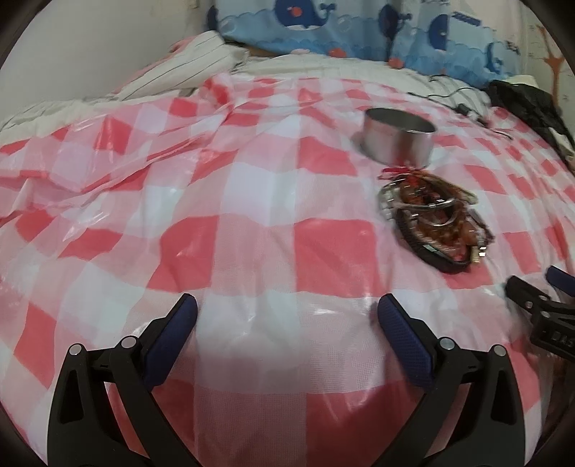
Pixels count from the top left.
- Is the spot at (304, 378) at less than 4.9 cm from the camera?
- No.
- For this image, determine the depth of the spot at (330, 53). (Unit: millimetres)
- The camera is 748 mm from the spot at (330, 53).
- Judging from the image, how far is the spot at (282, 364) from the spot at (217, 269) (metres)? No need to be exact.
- About 0.07 m.
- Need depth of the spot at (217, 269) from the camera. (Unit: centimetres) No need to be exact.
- 13 cm.
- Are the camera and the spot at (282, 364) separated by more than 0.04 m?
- Yes.
